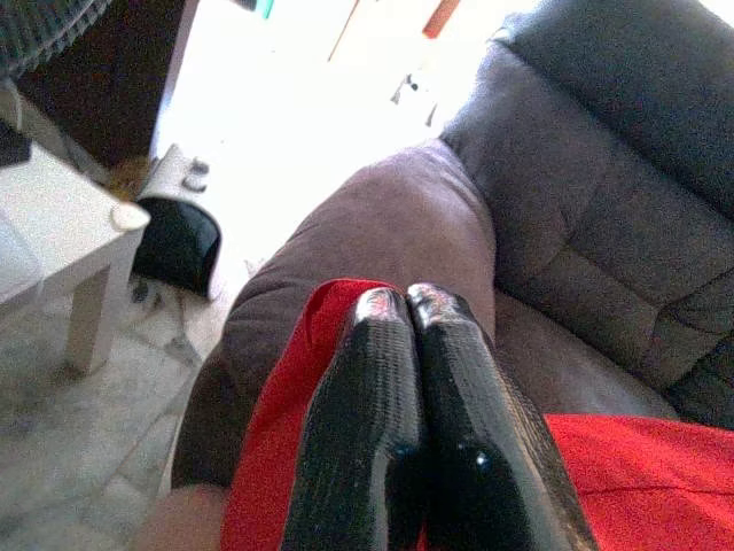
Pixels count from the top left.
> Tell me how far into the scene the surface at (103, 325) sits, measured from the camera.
approx. 27.9 inches
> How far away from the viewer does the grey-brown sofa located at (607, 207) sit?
approx. 30.1 inches
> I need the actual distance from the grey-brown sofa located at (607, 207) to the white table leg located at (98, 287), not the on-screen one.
approx. 31.0 inches
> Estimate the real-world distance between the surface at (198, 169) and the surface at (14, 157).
approx. 14.1 inches
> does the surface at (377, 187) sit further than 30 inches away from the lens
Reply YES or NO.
NO
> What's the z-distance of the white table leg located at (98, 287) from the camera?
approx. 24.8 inches
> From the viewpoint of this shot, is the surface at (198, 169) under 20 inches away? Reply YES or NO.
NO
